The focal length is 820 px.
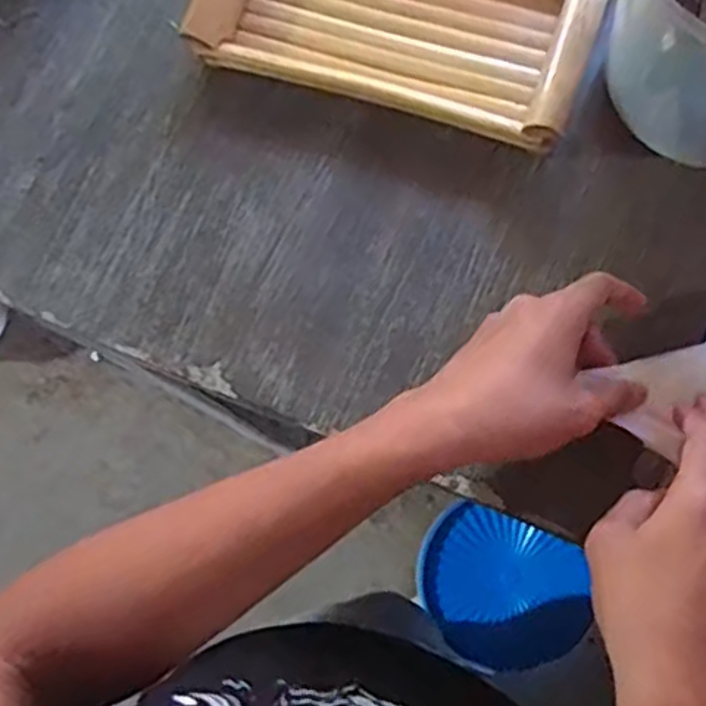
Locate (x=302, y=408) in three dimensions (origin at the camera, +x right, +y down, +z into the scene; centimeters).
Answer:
(-2.7, 3.4, 50.6)

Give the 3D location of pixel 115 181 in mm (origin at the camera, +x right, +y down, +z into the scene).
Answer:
(-149, -110, 566)

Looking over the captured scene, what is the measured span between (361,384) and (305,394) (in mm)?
34

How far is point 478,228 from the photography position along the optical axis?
1.680 feet

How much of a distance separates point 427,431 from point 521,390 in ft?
0.163

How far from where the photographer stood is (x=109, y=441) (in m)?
1.550

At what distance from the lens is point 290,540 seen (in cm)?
39.3

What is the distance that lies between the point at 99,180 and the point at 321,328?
0.596 ft

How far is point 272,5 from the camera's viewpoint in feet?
1.853

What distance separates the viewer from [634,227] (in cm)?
49.6

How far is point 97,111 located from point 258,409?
23.4 cm

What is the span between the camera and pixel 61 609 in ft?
1.254

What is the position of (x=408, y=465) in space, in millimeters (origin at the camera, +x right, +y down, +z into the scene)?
(28, 53, 383)

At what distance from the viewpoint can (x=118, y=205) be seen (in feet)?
1.845

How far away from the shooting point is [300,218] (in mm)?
536

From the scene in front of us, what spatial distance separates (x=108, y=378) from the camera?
1554mm

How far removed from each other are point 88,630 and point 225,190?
282 mm
